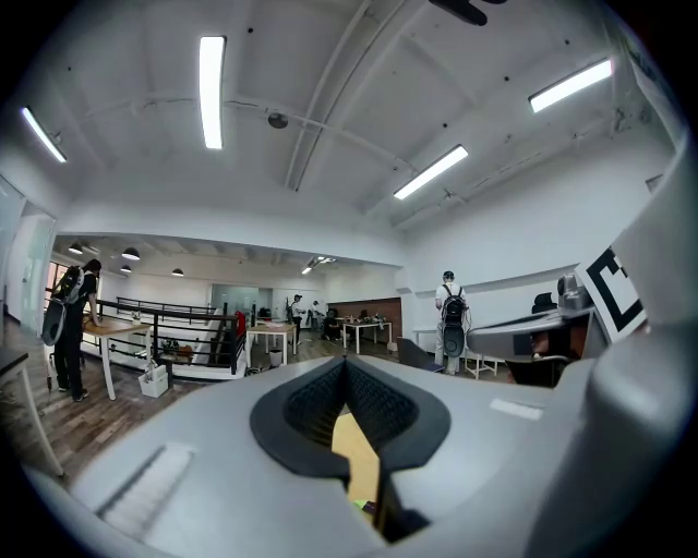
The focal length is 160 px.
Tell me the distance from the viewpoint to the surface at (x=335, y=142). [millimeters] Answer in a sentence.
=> The camera sees the surface at (x=335, y=142) at a depth of 2122 mm.
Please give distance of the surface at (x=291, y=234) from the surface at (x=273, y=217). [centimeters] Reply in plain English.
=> Straight-line distance, the surface at (x=291, y=234) to the surface at (x=273, y=217): 47.0 cm.
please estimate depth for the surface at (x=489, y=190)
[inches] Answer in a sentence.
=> From the lens, the surface at (x=489, y=190) is about 93.1 in away.
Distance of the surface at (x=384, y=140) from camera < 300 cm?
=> Yes.
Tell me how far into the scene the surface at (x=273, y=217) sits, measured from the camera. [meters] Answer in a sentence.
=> The camera is separated from the surface at (x=273, y=217) by 2.738 m.
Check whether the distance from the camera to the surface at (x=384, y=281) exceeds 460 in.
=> No.
